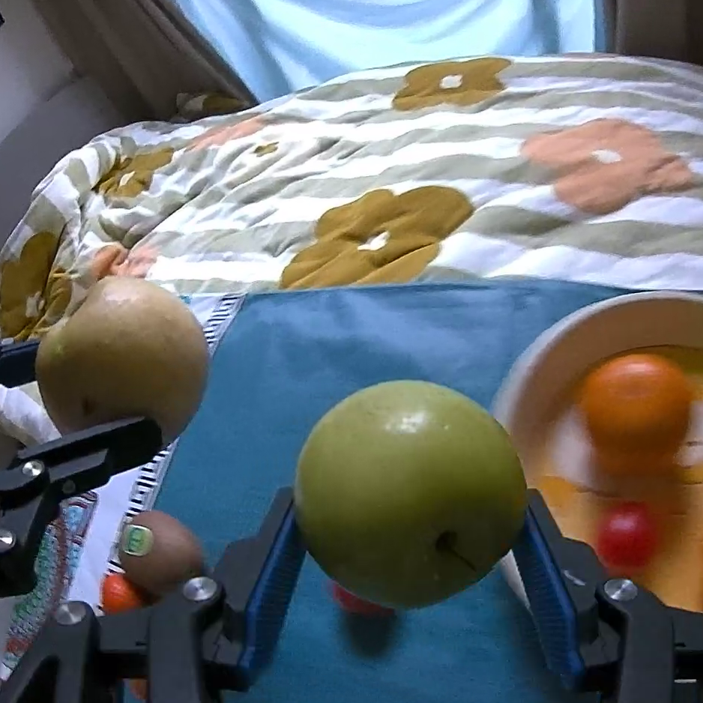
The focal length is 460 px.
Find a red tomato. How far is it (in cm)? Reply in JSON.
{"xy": [627, 539], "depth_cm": 17.4}
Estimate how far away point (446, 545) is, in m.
0.090
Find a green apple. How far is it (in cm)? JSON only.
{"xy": [411, 482], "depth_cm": 8.6}
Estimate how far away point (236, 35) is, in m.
1.154
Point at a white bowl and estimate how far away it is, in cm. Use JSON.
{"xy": [648, 320], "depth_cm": 23.4}
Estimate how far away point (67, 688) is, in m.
0.044
